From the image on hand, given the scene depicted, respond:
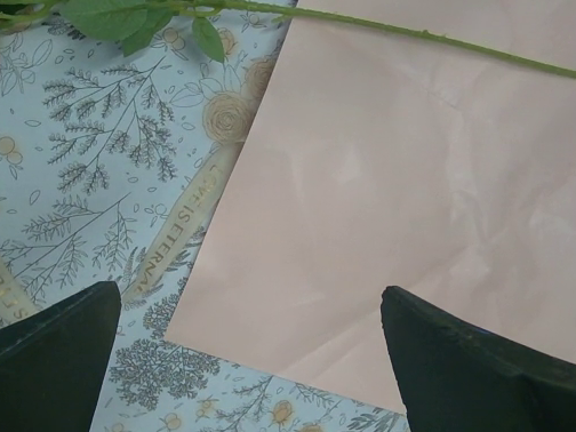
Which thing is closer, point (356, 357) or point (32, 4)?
point (32, 4)

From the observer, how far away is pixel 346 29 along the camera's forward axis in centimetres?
36.2

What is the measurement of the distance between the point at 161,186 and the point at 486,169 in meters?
0.286

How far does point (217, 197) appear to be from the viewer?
1.127ft

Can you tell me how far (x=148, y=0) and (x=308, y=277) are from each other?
231 millimetres

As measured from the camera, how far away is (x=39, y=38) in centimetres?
29.5

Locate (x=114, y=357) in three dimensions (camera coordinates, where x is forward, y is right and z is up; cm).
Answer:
(33.0, -13.4, -10.9)

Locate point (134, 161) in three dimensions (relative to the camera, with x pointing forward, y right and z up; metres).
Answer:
(0.323, -0.113, 0.040)

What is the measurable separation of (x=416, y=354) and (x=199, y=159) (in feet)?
0.831

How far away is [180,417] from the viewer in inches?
13.85

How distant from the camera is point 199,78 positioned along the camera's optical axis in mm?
332

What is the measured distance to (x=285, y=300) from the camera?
368 millimetres

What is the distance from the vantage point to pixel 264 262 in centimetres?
35.9

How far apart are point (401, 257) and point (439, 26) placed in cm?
19.6

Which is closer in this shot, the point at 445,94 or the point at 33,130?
the point at 33,130

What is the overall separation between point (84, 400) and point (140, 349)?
237 mm

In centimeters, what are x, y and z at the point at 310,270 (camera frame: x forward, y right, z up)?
(37.2, 1.8, -4.5)

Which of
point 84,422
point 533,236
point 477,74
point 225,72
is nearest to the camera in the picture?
point 84,422

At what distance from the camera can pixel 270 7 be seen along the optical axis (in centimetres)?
33.0

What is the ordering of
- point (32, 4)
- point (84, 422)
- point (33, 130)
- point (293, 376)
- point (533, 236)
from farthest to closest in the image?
1. point (533, 236)
2. point (293, 376)
3. point (33, 130)
4. point (32, 4)
5. point (84, 422)

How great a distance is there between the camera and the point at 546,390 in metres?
0.068

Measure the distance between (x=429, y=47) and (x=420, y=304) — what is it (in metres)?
0.322

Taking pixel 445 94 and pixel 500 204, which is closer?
pixel 445 94
